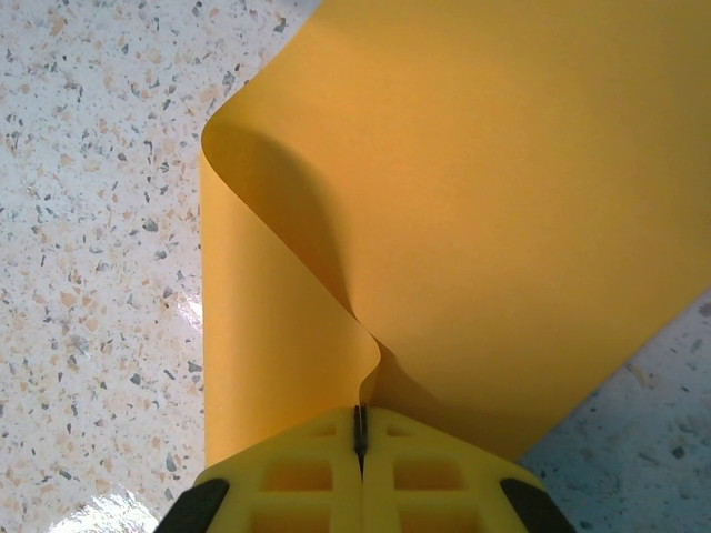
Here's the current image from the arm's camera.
<question>Does the point at (490, 98) sit beyond the 60 mm mark from the camera?</question>
<answer>Yes</answer>
<question>the depth at the point at (612, 380)?</question>
<answer>83 mm</answer>
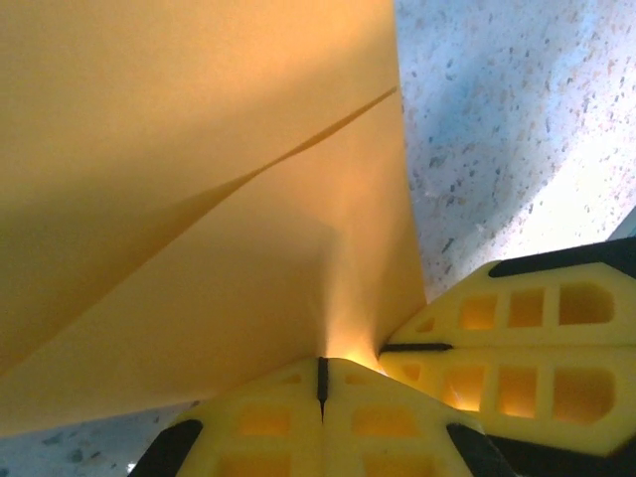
<question>Does the point at (507, 239) sit beyond the 60 mm mark from the camera?</question>
<answer>Yes</answer>
<question>the depth at the point at (530, 434)?</question>
<answer>70 mm</answer>
